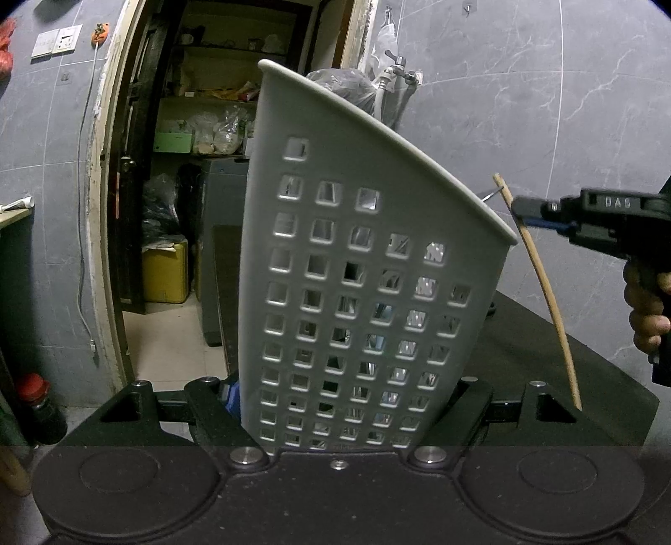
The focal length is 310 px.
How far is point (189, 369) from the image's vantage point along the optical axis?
1.229 meters

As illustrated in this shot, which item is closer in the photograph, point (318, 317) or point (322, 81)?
point (318, 317)

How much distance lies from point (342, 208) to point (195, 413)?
0.072 metres

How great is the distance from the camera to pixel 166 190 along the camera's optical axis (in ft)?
5.211

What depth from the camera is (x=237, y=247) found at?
1.645 ft

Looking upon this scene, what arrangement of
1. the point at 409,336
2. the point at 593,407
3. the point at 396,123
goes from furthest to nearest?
the point at 396,123, the point at 593,407, the point at 409,336

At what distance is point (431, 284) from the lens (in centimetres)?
8.9

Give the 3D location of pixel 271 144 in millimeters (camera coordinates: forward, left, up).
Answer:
(79, 18, 40)

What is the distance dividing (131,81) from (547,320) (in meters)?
1.881

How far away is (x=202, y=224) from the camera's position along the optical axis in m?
1.209

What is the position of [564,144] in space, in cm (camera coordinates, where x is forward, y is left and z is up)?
(38.6, -39.0, 25.1)

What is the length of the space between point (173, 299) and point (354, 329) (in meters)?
1.824

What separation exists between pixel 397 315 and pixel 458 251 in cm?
2.6

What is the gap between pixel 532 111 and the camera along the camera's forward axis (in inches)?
17.04

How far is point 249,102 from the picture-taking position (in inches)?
68.23

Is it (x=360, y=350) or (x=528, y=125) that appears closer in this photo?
(x=360, y=350)

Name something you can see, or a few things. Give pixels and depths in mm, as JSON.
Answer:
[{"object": "white perforated basket", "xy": [357, 273], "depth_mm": 92}, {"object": "open doorway", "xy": [210, 168], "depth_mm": 1106}]

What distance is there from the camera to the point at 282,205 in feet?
0.278
